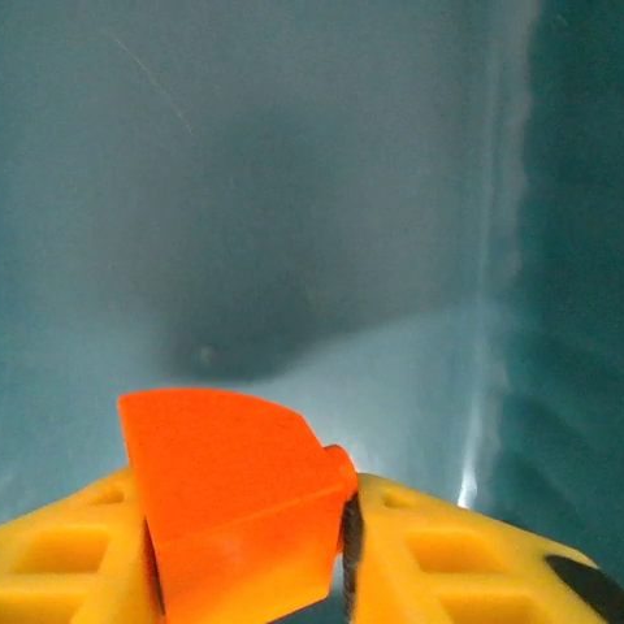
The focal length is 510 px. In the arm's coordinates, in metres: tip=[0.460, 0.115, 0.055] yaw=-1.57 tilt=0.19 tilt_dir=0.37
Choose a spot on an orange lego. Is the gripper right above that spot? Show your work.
Orange lego: pixel (243, 494)
Spot straight below the gripper: (260, 498)
Gap right in the image ≈ -0.002 m
Gap up in the image ≈ 0.012 m
Image right, in the arm's axes = (cos(yaw), sin(yaw)) = (cos(-1.57), sin(-1.57)) = (0.001, -1.000)
Image up, in the arm's axes = (-sin(yaw), cos(yaw)) = (1.000, 0.001)
Move = gap right * image right + gap up * image up = -0.002 * (0.001, -1.000) + 0.012 * (1.000, 0.001) = (0.012, 0.002) m
Goal = tip + move = (0.460, 0.115) + (0.012, 0.002) = (0.472, 0.117) m
Length of the move = sqrt(0.012^2 + 0.002^2) = 0.012 m
Lined up (within 0.02 m)? 0.012 < 0.02, so yes
